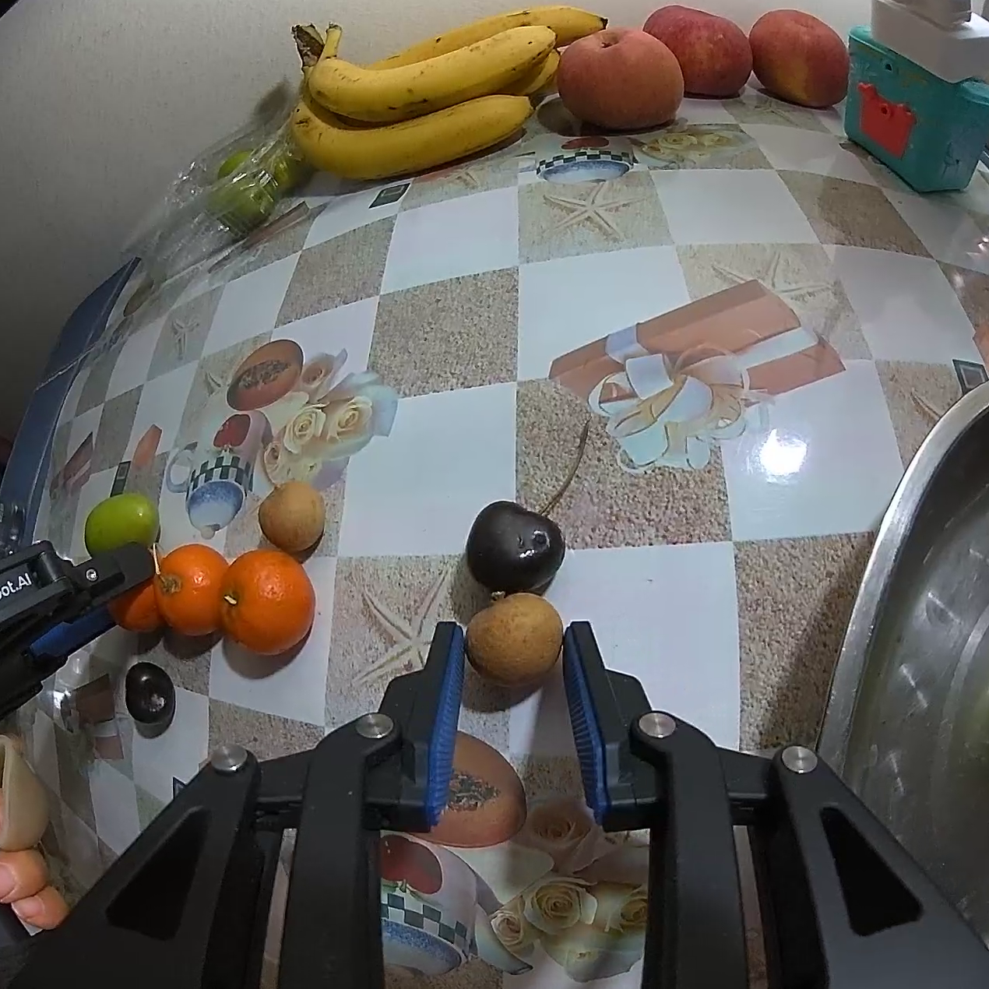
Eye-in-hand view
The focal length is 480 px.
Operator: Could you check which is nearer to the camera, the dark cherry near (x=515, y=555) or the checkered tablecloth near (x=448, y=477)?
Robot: The dark cherry
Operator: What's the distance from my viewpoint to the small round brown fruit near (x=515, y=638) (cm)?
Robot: About 11.5 cm
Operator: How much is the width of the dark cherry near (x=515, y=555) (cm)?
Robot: About 2.7 cm
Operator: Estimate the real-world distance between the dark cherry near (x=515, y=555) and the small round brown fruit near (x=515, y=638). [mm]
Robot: About 24 mm
